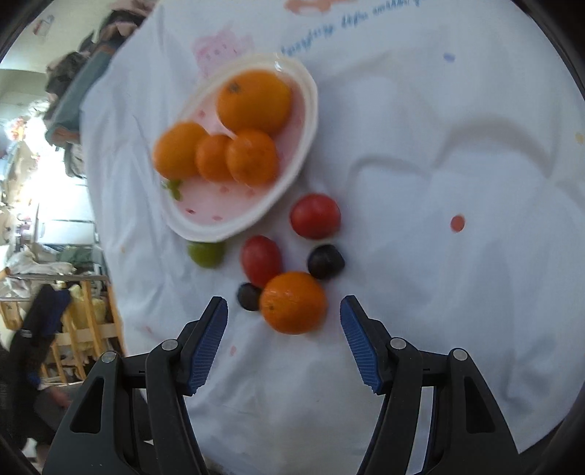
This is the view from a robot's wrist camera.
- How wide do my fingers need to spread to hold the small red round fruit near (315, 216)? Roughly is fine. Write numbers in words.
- three centimetres
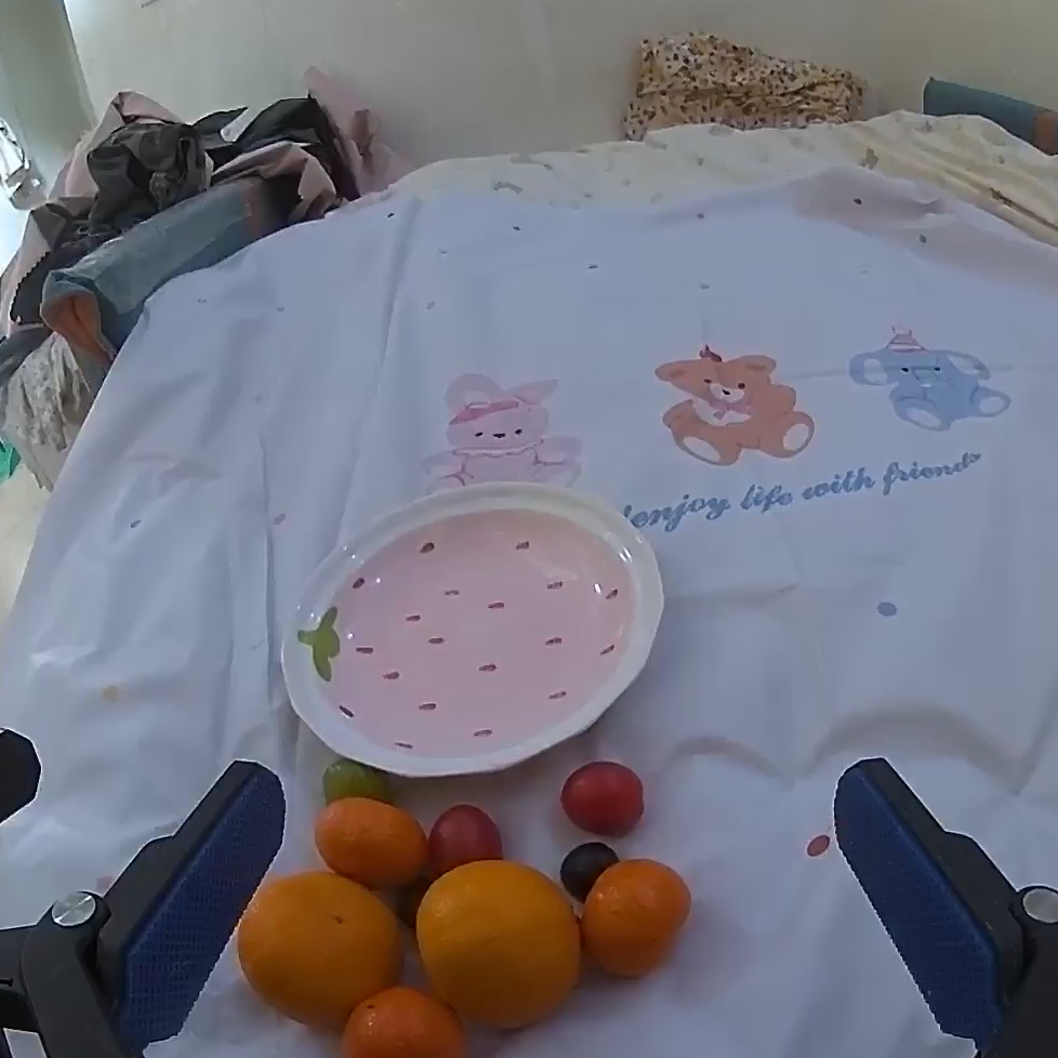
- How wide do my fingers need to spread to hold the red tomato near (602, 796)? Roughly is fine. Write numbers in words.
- three centimetres
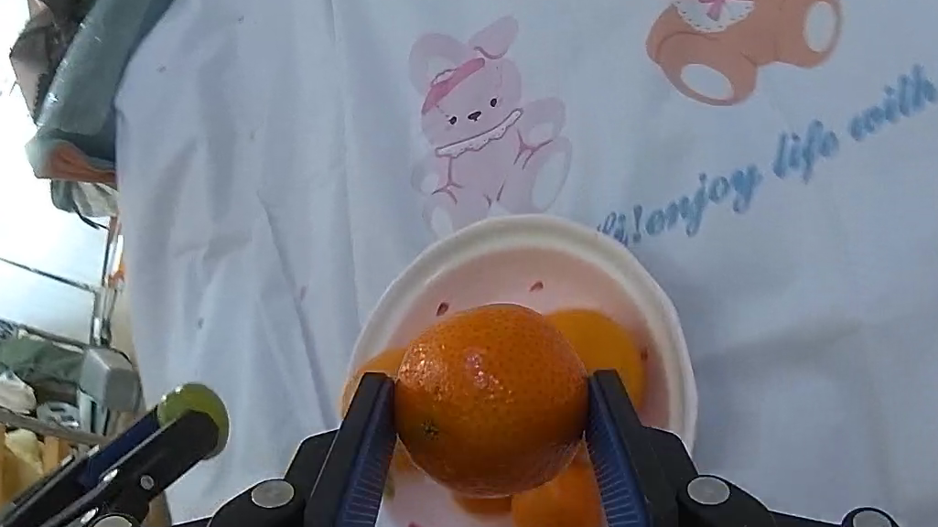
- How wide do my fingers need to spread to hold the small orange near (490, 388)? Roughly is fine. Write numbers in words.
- four centimetres
